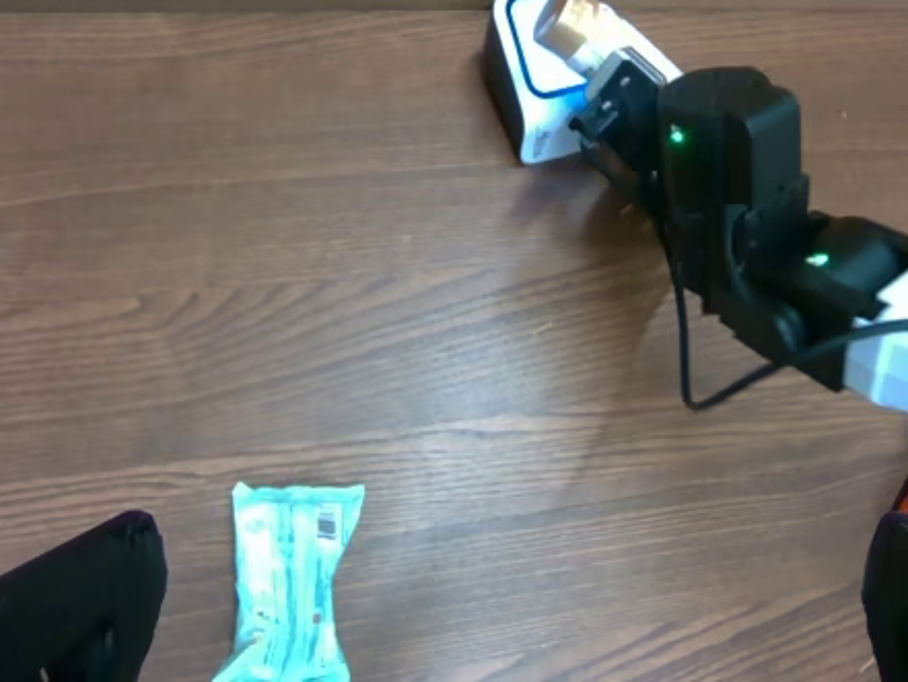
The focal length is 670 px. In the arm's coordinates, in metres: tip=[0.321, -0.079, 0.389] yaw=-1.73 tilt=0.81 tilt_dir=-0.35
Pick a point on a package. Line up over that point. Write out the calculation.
Package: pixel (297, 520)
Spot straight below the gripper: (387, 545)
Offset right in the picture ≈ -0.060 m
Offset up in the picture ≈ 0.015 m
Picture right, in the arm's axes = (cos(yaw), sin(yaw)) = (cos(-1.73), sin(-1.73)) = (-0.159, -0.987)
Picture up, in the arm's axes = (-sin(yaw), cos(yaw)) = (0.987, -0.159)
Move = offset right * picture right + offset up * picture up = -0.060 * (-0.159, -0.987) + 0.015 * (0.987, -0.159) = (0.024, 0.057) m
New position = tip + move = (0.321, -0.079) + (0.024, 0.057) = (0.345, -0.022) m
Distance to move = sqrt(0.024^2 + 0.057^2) = 0.062 m
Lined up to begin with (within 0.02 m)? 0.062 >= 0.02, so no
